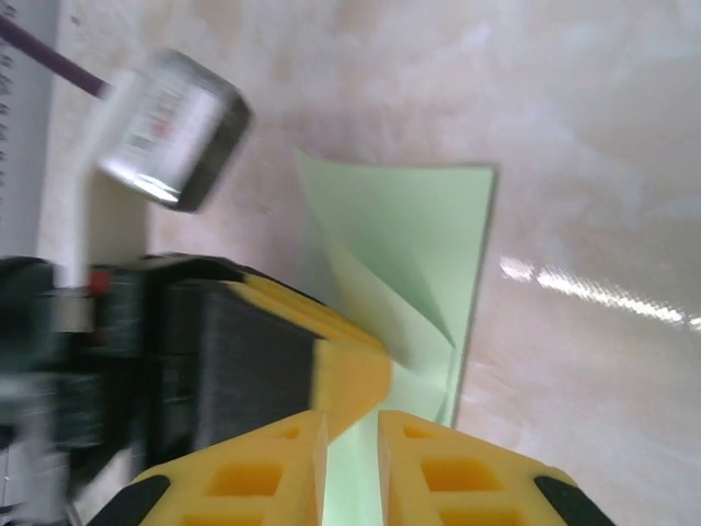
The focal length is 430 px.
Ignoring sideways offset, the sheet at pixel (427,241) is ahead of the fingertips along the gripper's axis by 7.9 centimeters.
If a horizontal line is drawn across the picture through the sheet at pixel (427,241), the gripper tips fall below it.
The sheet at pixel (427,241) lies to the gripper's right.
